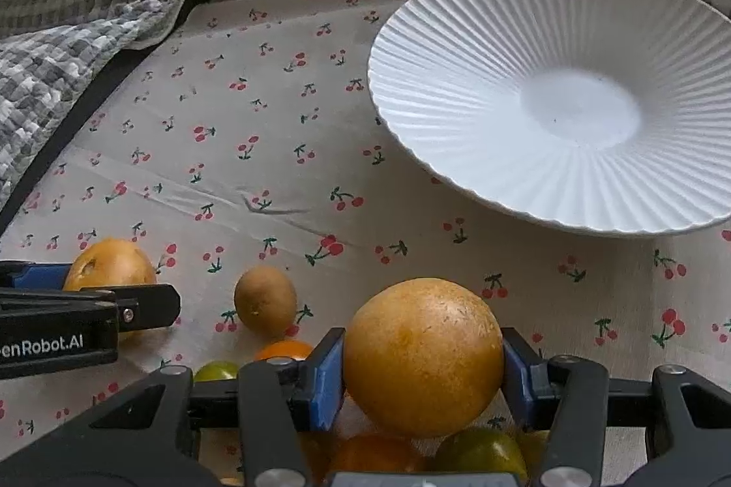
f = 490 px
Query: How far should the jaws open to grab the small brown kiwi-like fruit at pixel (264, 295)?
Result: About 2.8 cm.
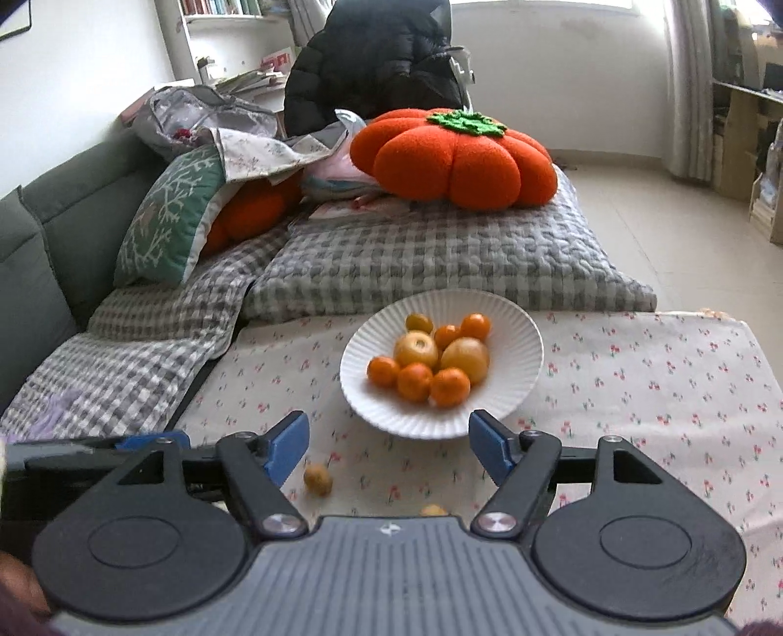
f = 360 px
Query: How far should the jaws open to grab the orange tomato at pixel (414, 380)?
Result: About 3.4 cm.
